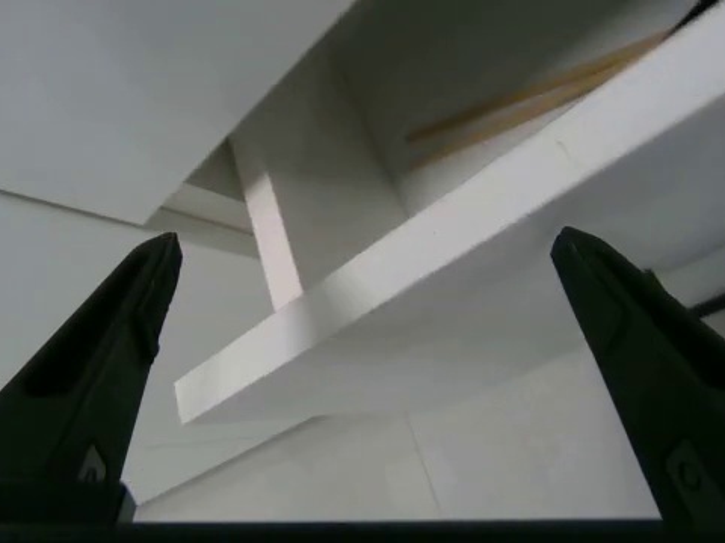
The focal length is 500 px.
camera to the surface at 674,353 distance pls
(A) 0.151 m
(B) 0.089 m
B
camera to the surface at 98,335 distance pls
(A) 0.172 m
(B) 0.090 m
B
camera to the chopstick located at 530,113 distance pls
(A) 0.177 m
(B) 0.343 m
B
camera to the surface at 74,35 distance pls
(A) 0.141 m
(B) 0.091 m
A
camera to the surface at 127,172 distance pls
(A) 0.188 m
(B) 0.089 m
A
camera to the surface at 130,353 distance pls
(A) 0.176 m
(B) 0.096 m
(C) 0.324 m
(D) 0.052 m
B
